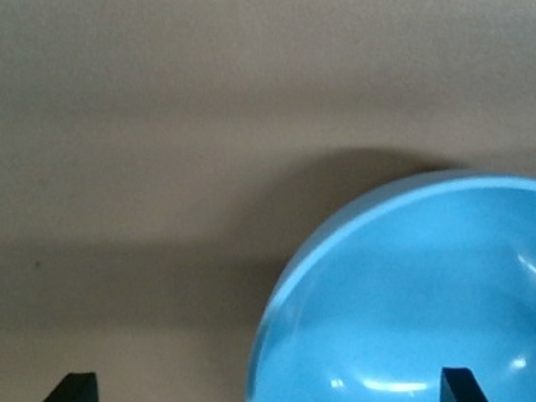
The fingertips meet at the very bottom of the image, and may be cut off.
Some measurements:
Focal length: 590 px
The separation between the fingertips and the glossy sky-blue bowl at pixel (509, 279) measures 10cm.
